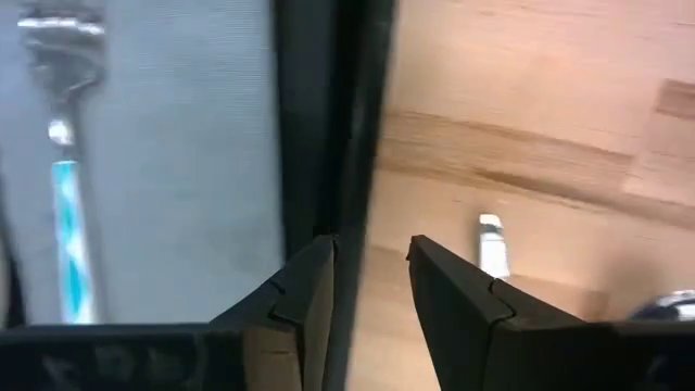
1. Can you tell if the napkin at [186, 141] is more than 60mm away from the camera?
Yes
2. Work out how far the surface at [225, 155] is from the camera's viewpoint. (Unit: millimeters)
141mm
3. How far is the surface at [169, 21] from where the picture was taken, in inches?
5.1in
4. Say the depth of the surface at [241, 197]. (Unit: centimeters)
14.5cm
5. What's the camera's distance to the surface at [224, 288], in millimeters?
158mm
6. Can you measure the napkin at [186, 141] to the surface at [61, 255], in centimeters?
8.4cm
